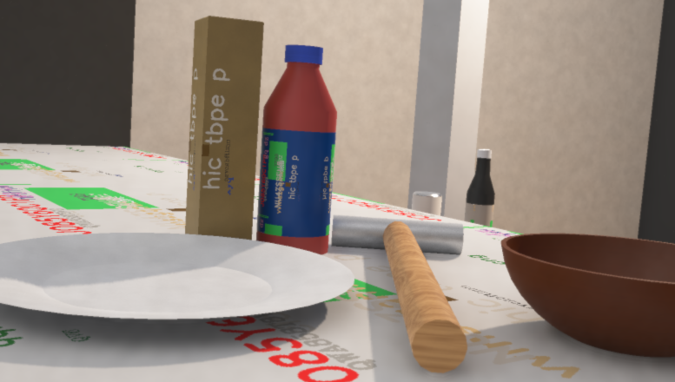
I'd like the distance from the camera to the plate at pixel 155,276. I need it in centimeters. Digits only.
48
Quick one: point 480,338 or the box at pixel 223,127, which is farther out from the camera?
box at pixel 223,127
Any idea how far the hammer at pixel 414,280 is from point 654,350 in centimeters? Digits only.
13
